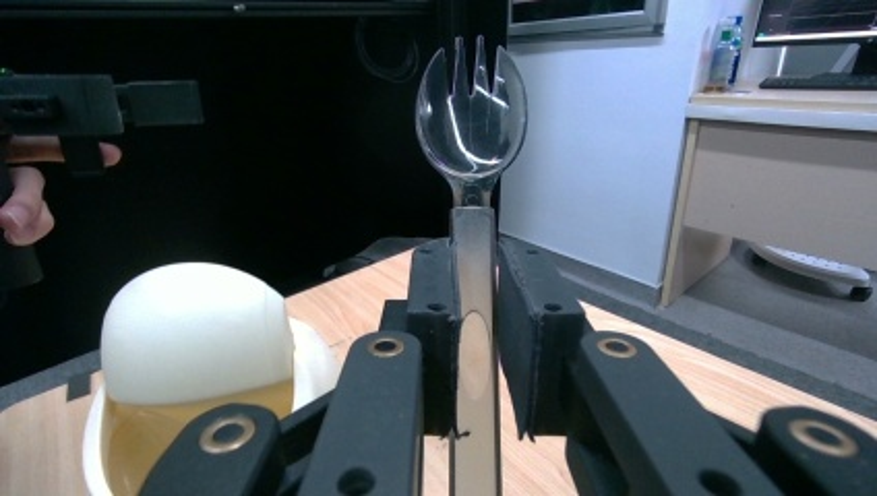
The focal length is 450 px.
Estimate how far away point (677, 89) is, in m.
1.332
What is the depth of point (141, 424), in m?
0.222
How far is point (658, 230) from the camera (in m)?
1.520
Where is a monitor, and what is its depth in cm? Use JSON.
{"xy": [795, 21], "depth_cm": 137.4}
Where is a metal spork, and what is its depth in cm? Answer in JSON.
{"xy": [470, 120], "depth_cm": 10.2}
